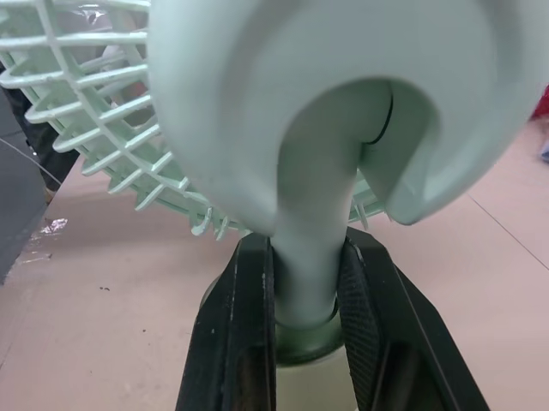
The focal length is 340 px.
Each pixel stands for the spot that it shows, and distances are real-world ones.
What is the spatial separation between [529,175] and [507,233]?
0.369 ft

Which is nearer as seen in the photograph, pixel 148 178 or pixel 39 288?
pixel 148 178

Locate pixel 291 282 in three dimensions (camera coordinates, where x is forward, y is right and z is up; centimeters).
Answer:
(8.0, 0.4, -1.8)

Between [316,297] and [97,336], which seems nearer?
[316,297]

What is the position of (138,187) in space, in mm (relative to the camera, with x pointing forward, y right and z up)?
(82, -33, 5)

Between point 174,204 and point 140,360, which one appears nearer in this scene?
point 174,204

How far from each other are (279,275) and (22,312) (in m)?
0.219

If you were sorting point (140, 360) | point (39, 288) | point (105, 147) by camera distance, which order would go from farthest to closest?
point (39, 288), point (140, 360), point (105, 147)

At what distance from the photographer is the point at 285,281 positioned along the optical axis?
8.1cm

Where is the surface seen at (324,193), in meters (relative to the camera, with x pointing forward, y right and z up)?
(0.065, 0.010, 0.003)

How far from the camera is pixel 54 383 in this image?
0.591 feet

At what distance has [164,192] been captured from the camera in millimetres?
81

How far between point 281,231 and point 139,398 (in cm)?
15.5

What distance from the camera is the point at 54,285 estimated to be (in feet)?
0.765

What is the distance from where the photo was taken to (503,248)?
25.5 centimetres

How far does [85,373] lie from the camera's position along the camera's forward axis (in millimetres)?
184

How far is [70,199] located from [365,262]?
0.326 m

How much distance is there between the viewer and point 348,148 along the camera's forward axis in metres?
0.061

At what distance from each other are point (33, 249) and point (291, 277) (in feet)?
0.874

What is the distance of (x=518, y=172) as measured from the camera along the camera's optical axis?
1.120 ft

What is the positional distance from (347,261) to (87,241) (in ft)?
0.839

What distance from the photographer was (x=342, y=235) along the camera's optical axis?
0.077 meters

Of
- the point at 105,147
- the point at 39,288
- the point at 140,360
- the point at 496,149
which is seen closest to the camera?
the point at 496,149
